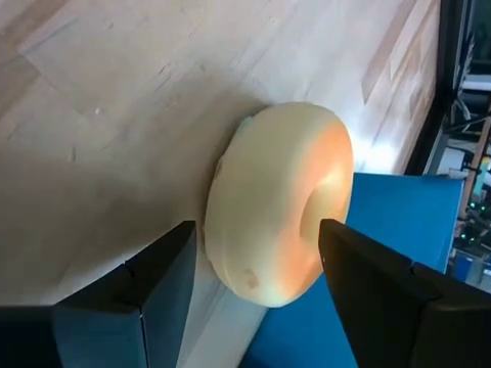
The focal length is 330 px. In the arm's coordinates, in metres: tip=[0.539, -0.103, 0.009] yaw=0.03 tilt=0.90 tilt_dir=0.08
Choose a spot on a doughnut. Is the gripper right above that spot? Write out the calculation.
Doughnut: pixel (280, 189)
Spot straight below the gripper: (265, 239)
Error right in the image ~ 0.001 m
Error up in the image ~ 0.018 m
Image right, in the arm's axes = (cos(yaw), sin(yaw)) = (cos(0.03), sin(0.03)) = (1.000, 0.030)
Image up, in the arm's axes = (-sin(yaw), cos(yaw)) = (-0.030, 1.000)
Move = error right * image right + error up * image up = 0.001 * (1.000, 0.030) + 0.018 * (-0.030, 1.000) = (0.000, 0.018) m
New position = tip + move = (0.539, -0.103) + (0.000, 0.018) = (0.539, -0.085) m
Distance to move = sqrt(0.000**2 + 0.018**2) = 0.018 m
Lined up (within 0.02 m)? 0.018 < 0.02, so yes
